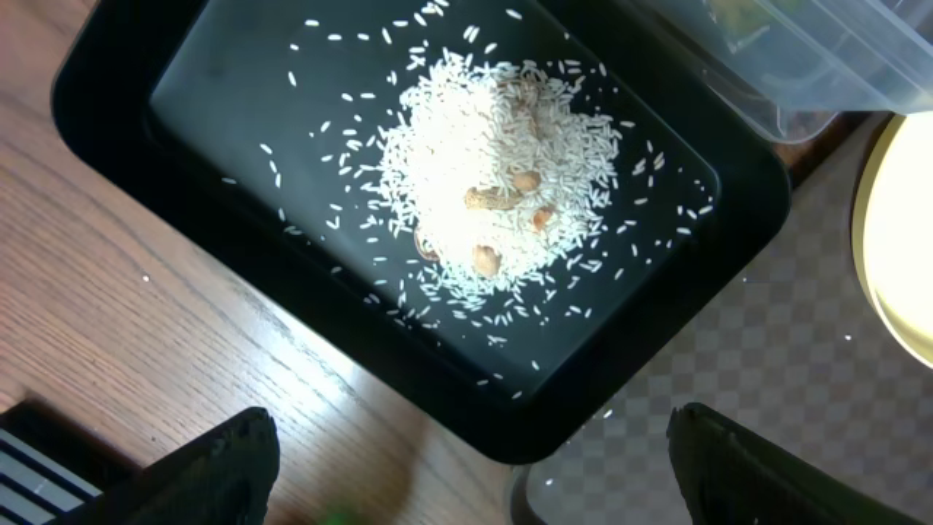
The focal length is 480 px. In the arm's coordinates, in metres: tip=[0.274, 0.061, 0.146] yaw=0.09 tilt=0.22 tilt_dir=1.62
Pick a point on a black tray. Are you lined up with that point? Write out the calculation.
Black tray: pixel (169, 108)
Going straight down, the gripper lands at: (465, 259)
Offset right in the image: about -0.145 m
Offset up in the image: about 0.072 m
Image right, in the arm's axes = (cos(yaw), sin(yaw)) = (cos(0.09), sin(0.09)) = (0.996, 0.090)
Image up, in the arm's axes = (-sin(yaw), cos(yaw)) = (-0.090, 0.996)
Move = offset right * image right + offset up * image up = -0.145 * (0.996, 0.090) + 0.072 * (-0.090, 0.996) = (-0.151, 0.059) m
Goal = tip + move = (0.274, 0.061) + (-0.151, 0.059) = (0.123, 0.120) m
Length of the move = sqrt((-0.151)^2 + 0.059^2) = 0.162 m
Lined up (within 0.02 m)? 0.162 >= 0.02, so no
